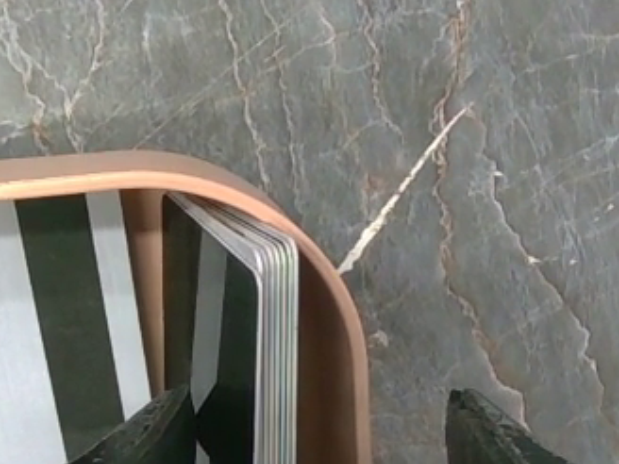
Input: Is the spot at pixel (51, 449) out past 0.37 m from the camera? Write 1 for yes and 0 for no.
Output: 0
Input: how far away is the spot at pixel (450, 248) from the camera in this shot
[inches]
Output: I'd say 7.3 in.
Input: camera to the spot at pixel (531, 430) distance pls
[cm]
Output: About 19.8 cm from the camera.
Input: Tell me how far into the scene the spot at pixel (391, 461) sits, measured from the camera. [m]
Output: It's 0.194 m away.
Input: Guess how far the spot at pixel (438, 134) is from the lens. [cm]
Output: It's 17.9 cm away.
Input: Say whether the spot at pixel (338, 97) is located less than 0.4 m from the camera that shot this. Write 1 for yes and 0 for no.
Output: 1
